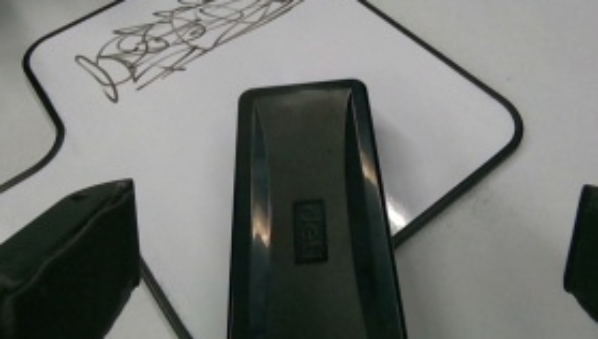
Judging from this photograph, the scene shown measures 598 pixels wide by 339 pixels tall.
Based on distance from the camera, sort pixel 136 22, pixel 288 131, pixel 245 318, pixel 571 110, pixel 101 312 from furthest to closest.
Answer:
1. pixel 136 22
2. pixel 571 110
3. pixel 288 131
4. pixel 245 318
5. pixel 101 312

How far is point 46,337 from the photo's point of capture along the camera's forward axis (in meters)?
0.063

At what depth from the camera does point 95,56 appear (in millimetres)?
240

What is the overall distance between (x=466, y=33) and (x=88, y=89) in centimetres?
18.8

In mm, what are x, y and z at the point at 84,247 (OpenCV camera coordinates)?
(-32, 12, 71)

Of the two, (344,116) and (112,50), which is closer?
(344,116)

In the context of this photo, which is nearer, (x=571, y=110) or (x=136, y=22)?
(x=571, y=110)

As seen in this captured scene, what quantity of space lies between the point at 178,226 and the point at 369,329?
0.290 feet

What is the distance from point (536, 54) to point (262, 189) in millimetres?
152

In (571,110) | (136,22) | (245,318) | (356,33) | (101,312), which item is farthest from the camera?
(136,22)

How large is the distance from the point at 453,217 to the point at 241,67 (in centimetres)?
12.0

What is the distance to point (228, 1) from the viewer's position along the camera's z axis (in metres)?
0.254

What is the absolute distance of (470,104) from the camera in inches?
7.86

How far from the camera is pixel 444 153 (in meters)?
0.187

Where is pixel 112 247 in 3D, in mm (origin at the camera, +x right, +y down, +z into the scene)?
(-31, 13, 78)

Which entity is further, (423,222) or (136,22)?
(136,22)

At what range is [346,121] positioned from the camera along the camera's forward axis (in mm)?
164

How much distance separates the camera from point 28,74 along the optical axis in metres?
0.238

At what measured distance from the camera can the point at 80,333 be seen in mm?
69

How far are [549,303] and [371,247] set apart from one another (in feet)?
0.224

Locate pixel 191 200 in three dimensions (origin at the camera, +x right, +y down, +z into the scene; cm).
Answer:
(-4.3, 1.2, 18.7)

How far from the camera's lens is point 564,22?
0.227 metres

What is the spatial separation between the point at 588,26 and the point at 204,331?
8.77 inches
